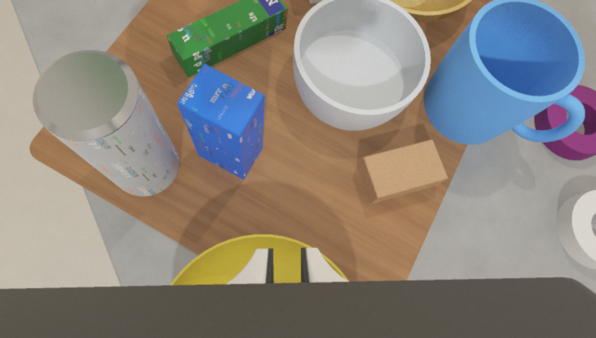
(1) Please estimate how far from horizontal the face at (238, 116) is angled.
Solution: roughly 0°
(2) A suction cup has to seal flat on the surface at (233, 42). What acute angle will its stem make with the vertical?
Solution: roughly 90°
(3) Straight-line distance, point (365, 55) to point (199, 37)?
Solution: roughly 14.8 cm
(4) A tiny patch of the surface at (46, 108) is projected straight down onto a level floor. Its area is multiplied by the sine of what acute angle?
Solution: roughly 90°
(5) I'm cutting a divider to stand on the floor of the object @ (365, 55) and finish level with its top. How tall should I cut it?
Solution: roughly 4.1 cm
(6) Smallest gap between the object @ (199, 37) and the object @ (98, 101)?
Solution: roughly 6.0 cm
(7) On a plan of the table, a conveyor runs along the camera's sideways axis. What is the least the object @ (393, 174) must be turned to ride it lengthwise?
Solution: roughly 17°
